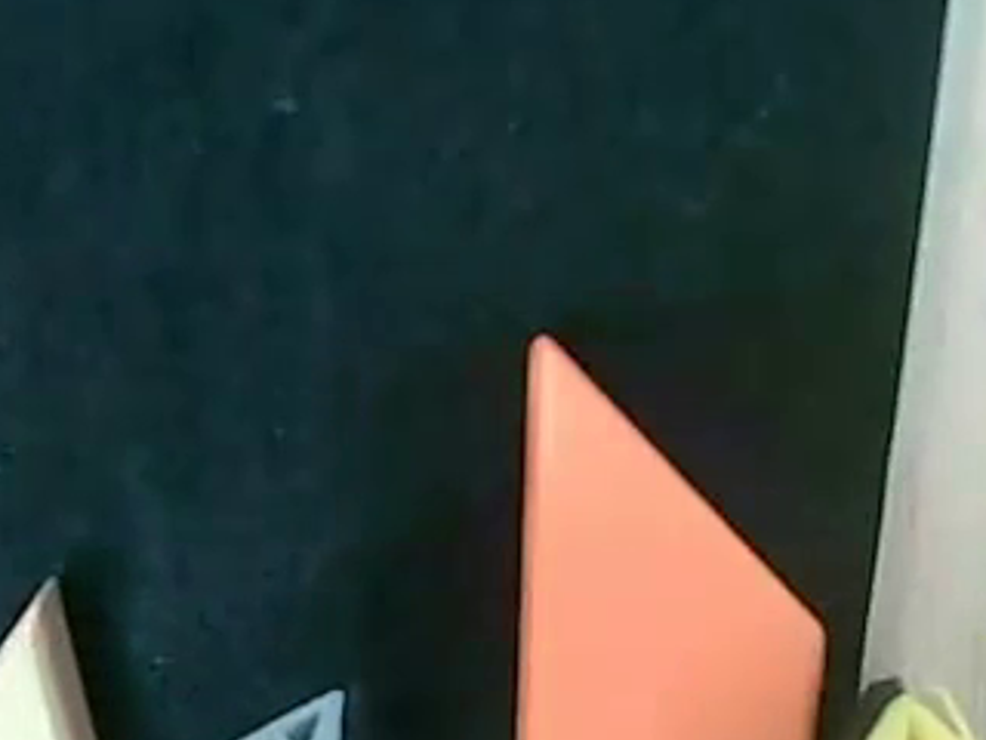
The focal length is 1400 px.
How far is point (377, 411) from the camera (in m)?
0.119
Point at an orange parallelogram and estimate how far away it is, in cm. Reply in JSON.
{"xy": [667, 652], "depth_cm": 12.1}
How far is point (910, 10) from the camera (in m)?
0.110
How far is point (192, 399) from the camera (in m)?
0.118
